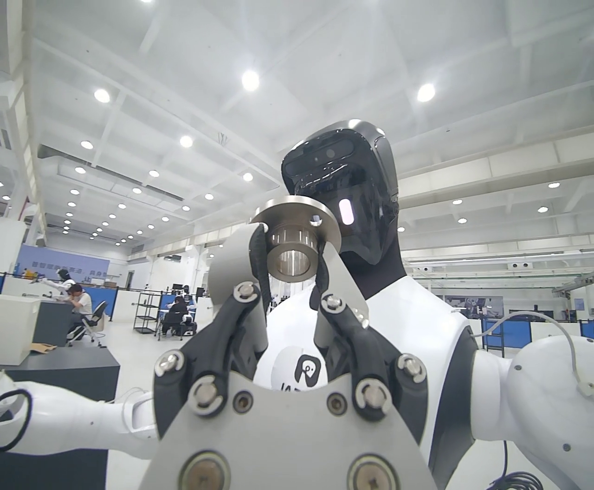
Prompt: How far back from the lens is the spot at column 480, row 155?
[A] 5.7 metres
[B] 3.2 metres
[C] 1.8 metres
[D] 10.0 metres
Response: B

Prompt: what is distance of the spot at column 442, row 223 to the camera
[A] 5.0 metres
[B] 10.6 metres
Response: A

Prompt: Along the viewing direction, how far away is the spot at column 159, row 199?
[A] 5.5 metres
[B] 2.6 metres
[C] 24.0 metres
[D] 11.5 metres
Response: A

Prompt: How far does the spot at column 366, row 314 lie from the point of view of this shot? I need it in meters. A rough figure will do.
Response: 0.1 metres

